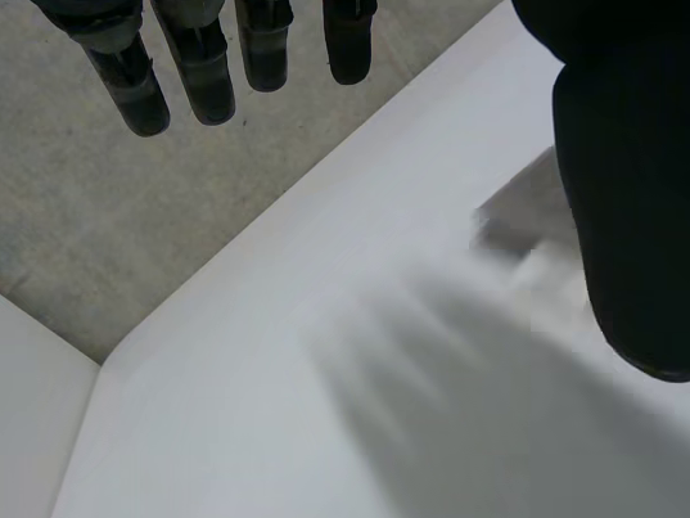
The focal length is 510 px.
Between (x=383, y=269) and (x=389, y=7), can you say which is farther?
(x=389, y=7)

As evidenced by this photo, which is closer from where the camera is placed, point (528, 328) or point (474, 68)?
point (528, 328)

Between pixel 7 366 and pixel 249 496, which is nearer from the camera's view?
pixel 249 496

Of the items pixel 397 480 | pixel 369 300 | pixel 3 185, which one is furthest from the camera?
pixel 3 185

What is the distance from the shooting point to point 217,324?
47.9 centimetres

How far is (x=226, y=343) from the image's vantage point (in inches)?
16.88

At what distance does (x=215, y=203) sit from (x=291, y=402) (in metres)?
0.43

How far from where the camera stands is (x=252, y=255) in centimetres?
56.7

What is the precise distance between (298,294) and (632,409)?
28.0 centimetres

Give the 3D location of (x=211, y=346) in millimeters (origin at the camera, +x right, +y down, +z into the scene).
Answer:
(-118, 78, 450)

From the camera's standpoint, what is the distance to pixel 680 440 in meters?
0.14

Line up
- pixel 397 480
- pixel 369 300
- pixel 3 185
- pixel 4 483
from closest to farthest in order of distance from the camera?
pixel 397 480, pixel 369 300, pixel 4 483, pixel 3 185

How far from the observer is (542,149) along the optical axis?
1.007ft

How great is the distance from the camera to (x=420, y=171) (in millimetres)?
414

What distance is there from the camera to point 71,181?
2.018ft

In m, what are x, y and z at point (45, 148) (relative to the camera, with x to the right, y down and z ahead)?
(-0.345, -0.127, 0.597)

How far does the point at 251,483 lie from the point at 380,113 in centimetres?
50.7

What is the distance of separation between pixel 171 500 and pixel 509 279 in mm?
240

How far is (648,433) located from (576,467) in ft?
0.08

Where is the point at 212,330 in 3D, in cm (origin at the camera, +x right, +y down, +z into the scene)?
(-12.3, 6.8, 47.5)

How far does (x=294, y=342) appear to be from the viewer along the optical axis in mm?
345

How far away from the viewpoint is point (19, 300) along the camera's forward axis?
25.06 inches

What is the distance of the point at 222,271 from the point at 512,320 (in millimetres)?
439
